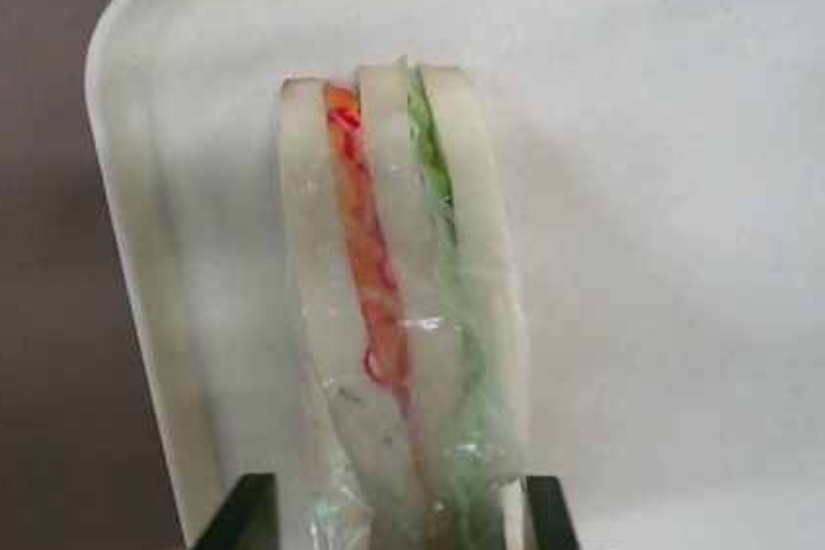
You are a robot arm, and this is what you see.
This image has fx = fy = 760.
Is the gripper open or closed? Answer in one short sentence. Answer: The gripper is open.
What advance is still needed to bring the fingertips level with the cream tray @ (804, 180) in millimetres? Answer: 53
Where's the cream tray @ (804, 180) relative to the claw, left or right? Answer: right
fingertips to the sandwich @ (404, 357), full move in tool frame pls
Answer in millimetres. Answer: right by 1, up by 36, back by 6
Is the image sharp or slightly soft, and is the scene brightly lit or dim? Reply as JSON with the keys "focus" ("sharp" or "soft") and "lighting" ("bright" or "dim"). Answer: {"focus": "soft", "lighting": "dim"}
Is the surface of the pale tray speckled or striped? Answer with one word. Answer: Speckled
